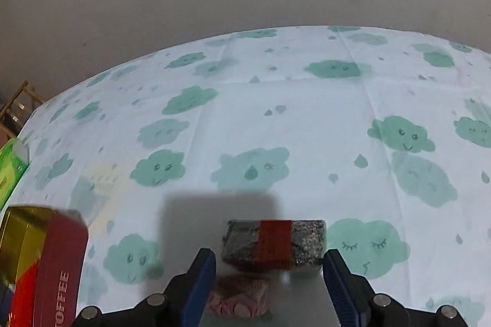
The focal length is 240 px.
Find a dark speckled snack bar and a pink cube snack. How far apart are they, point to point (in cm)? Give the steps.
Dark speckled snack bar: pixel (267, 244), depth ≈ 13.1 cm
Pink cube snack: pixel (234, 295), depth ≈ 12.1 cm
Offset in the image plane ≈ 3.3 cm
Depth offset = 13.1 - 12.1 = 1.0 cm
Distance = √(offset in the image plane² + depth offset²) = √(3.3² + 1.0²) = 3.4 cm
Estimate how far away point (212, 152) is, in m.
0.217
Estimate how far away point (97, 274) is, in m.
0.172
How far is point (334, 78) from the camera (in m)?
0.246
